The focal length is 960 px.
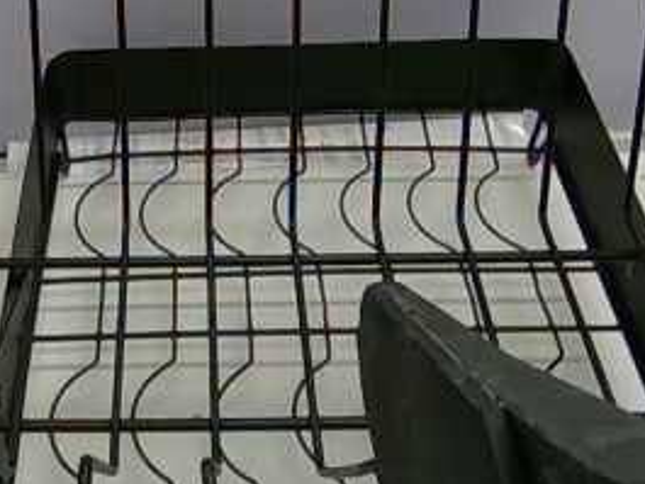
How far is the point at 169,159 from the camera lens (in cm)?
55.6

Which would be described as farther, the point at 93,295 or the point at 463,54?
the point at 463,54

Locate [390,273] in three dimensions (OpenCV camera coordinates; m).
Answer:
(0.032, 0.015, 0.492)

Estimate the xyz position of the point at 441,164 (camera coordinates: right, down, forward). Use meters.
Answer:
(0.068, -0.046, 0.578)

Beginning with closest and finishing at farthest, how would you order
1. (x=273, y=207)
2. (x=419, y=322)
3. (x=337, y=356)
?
(x=419, y=322) → (x=337, y=356) → (x=273, y=207)

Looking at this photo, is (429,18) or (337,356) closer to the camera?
(337,356)

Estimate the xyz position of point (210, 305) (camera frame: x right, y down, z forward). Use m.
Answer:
(-0.054, 0.030, 0.460)

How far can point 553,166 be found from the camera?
1.898 ft

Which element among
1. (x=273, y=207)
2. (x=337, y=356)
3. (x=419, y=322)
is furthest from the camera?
(x=273, y=207)

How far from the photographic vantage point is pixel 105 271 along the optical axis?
0.491 m

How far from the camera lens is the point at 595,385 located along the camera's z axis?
48.1 centimetres

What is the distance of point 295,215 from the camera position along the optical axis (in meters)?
0.503

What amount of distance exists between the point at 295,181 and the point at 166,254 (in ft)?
0.257

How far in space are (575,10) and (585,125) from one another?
0.321 ft

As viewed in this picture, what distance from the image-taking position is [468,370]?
0.350 ft

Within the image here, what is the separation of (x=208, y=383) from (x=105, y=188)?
0.144m

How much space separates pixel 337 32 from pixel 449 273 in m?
0.155

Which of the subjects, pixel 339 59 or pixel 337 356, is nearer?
pixel 337 356

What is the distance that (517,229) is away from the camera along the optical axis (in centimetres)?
54.9

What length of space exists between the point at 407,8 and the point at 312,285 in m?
0.175

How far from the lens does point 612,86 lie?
0.620m

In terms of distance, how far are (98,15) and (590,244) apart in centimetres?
28.6

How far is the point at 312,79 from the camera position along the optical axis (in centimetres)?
56.6
